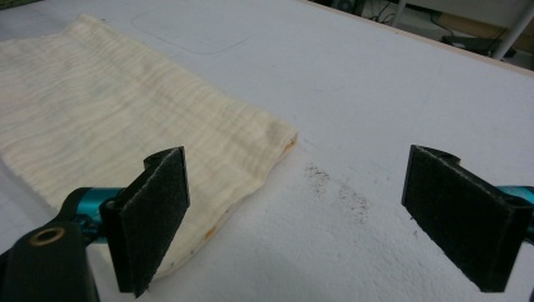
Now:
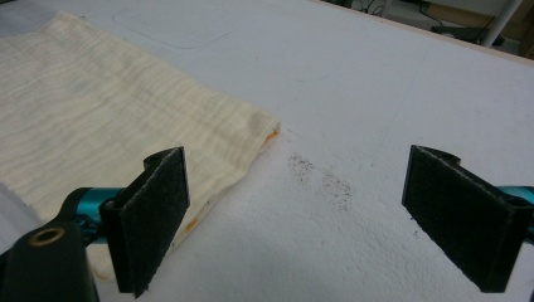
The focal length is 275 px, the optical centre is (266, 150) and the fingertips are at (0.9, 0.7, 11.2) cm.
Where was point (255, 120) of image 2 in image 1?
[273, 130]
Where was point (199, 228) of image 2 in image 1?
[217, 236]
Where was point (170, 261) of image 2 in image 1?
[188, 267]
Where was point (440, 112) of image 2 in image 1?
[455, 127]
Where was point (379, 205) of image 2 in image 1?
[395, 220]
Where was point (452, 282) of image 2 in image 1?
out of view
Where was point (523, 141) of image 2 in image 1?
out of view
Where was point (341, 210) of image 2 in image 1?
[357, 223]
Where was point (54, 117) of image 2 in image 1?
[77, 119]
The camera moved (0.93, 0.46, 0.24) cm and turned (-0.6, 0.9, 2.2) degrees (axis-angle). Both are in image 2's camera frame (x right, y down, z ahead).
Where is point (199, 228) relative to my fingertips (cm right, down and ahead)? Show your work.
Match in image 1: (217, 236)
Lens distortion: small
Corrected for the turn = (217, 236) rotated by (0.6, -0.9, -2.2) degrees = (216, 235)
Shift in x = 216 − 199 = 17 px
Pixels from centre = 216 − 266 = -50 px
Depth = (focal length × move right − pixels from centre × move ahead) ÷ shift = (275 × 0.93 − (-50) × 0.24) ÷ 17 = (255.75 − (-12)) ÷ 17 = 267.75 ÷ 17 = 15.8 cm
Right of the camera = (x − centre x) × depth ÷ focal length = (199 − 266) × 15.8 ÷ 275 = -3.8 cm
Down from the camera = (y − centre y) × depth ÷ focal length = (228 − 150) × 15.8 ÷ 275 = 4.5 cm
From the fingertips = (right, down, depth) − fingertips = (-3.8, 4.5, 15.8) − (0.9, 0.7, 11.2) = (-4.7, 3.8, 4.6) cm
Between the fingers? no
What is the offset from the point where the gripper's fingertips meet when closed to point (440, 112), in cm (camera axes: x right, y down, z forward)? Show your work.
Match in image 1: (455, 127)
Lens distortion: small
Corrected for the turn = (455, 127) rotated by (0.6, -0.9, -2.2) degrees = (448, 117)
Shift in x = 448 − 440 = 8 px, too small to triangulate
Estimated depth ≈ 23.8 cm
Right of the camera = (x − centre x) × depth ÷ focal length = (440 − 266) × 23.8 ÷ 275 = 15.1 cm
Down from the camera = (y − centre y) × depth ÷ focal length = (112 − 150) × 23.8 ÷ 275 = -3.3 cm
From the fingertips = (right, down, depth) − fingertips = (15.1, -3.3, 23.8) − (0.9, 0.7, 11.2) = (14.2, -4.0, 12.6) cm
Between the fingers? no
